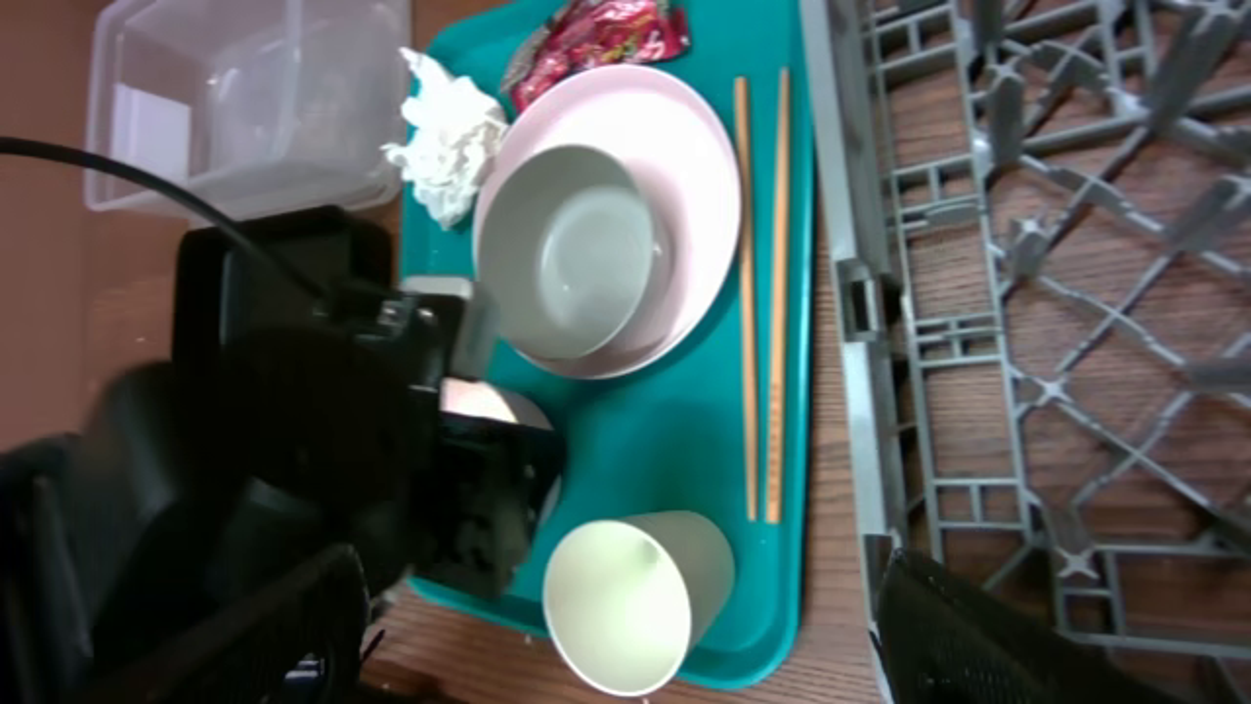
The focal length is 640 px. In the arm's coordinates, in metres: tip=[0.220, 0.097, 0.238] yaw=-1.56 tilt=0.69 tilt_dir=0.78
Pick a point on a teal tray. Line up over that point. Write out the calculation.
Teal tray: pixel (649, 423)
Spot straight below the gripper: (875, 444)
Gap right in the image: about -0.125 m
Gap up in the image: about 0.005 m
Image right, in the arm's axes = (cos(yaw), sin(yaw)) = (cos(-1.56), sin(-1.56)) = (0.011, -1.000)
Image up, in the arm's axes = (-sin(yaw), cos(yaw)) = (1.000, 0.011)
Move = gap right * image right + gap up * image up = -0.125 * (0.011, -1.000) + 0.005 * (1.000, 0.011) = (0.004, 0.125) m
New position = tip + move = (0.220, 0.097) + (0.004, 0.125) = (0.224, 0.222) m
Length of the move = sqrt(0.004^2 + 0.125^2) = 0.125 m
Lined up before the move (within 0.02 m)? 0.125 >= 0.02, so no
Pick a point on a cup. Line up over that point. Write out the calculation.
Cup: pixel (640, 568)
Spot straight below the gripper: (875, 444)
Gap right in the image: about -0.097 m
Gap up in the image: about -0.059 m
Image right, in the arm's axes = (cos(yaw), sin(yaw)) = (cos(-1.56), sin(-1.56)) = (0.011, -1.000)
Image up, in the arm's axes = (-sin(yaw), cos(yaw)) = (1.000, 0.011)
Move = gap right * image right + gap up * image up = -0.097 * (0.011, -1.000) + (-0.059) * (1.000, 0.011) = (-0.060, 0.096) m
New position = tip + move = (0.220, 0.097) + (-0.060, 0.096) = (0.160, 0.193) m
Length of the move = sqrt((-0.060)^2 + 0.096^2) = 0.113 m
Lined up before the move (within 0.02 m)? 0.113 >= 0.02, so no
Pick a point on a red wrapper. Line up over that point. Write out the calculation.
Red wrapper: pixel (601, 32)
Spot straight below the gripper: (875, 444)
Gap right in the image: about -0.144 m
Gap up in the image: about 0.234 m
Image right, in the arm's axes = (cos(yaw), sin(yaw)) = (cos(-1.56), sin(-1.56)) = (0.011, -1.000)
Image up, in the arm's axes = (-sin(yaw), cos(yaw)) = (1.000, 0.011)
Move = gap right * image right + gap up * image up = -0.144 * (0.011, -1.000) + 0.234 * (1.000, 0.011) = (0.232, 0.147) m
New position = tip + move = (0.220, 0.097) + (0.232, 0.147) = (0.452, 0.244) m
Length of the move = sqrt(0.232^2 + 0.147^2) = 0.275 m
Lined up before the move (within 0.02 m)? 0.275 >= 0.02, so no
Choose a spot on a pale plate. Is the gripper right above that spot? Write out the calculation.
Pale plate: pixel (628, 110)
Spot straight below the gripper: (875, 444)
Gap right in the image: about -0.134 m
Gap up in the image: about 0.189 m
Image right, in the arm's axes = (cos(yaw), sin(yaw)) = (cos(-1.56), sin(-1.56)) = (0.011, -1.000)
Image up, in the arm's axes = (-sin(yaw), cos(yaw)) = (1.000, 0.011)
Move = gap right * image right + gap up * image up = -0.134 * (0.011, -1.000) + 0.189 * (1.000, 0.011) = (0.188, 0.136) m
New position = tip + move = (0.220, 0.097) + (0.188, 0.136) = (0.408, 0.233) m
Length of the move = sqrt(0.188^2 + 0.136^2) = 0.232 m
Lined up (within 0.02 m)? 0.232 >= 0.02, so no
